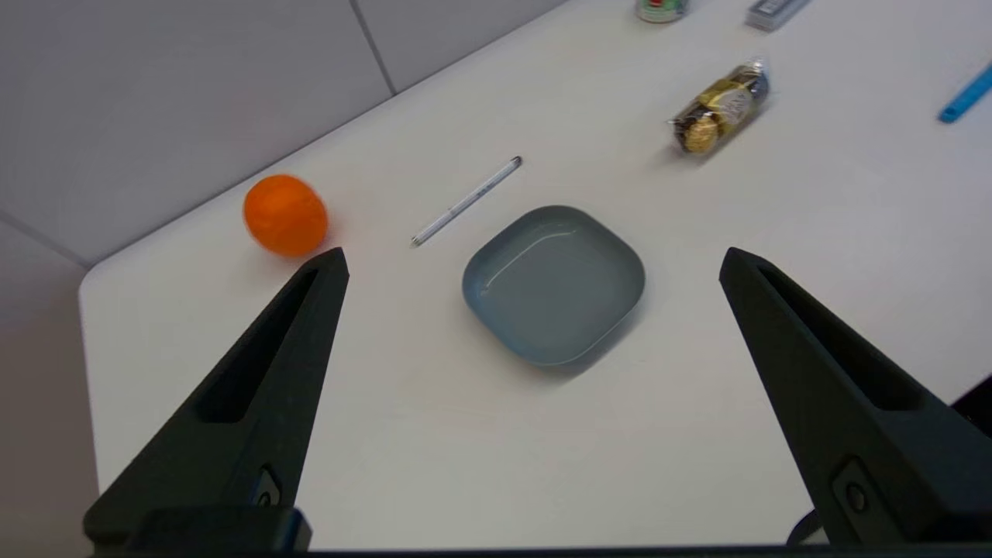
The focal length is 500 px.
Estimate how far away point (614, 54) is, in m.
0.570
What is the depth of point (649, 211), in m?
0.454
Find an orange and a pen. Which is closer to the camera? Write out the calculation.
Orange: pixel (284, 206), depth ≈ 45.2 cm
Pen: pixel (511, 165), depth ≈ 50.8 cm
Compare the depths: 45.2 < 50.8
Closer to the camera: orange
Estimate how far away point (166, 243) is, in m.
0.553
